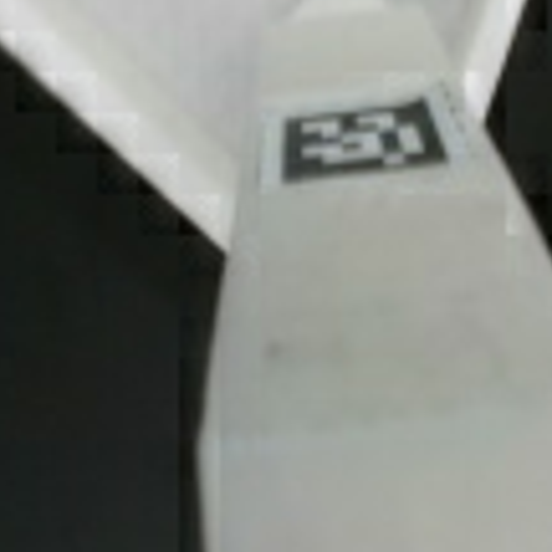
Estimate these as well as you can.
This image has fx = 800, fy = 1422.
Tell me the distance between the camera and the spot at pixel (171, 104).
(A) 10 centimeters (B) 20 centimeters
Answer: B
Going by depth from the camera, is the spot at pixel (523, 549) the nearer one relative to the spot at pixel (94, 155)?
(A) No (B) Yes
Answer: B
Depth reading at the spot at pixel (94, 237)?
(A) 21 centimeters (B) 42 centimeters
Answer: A
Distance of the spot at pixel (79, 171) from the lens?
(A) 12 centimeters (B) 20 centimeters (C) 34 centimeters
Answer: B
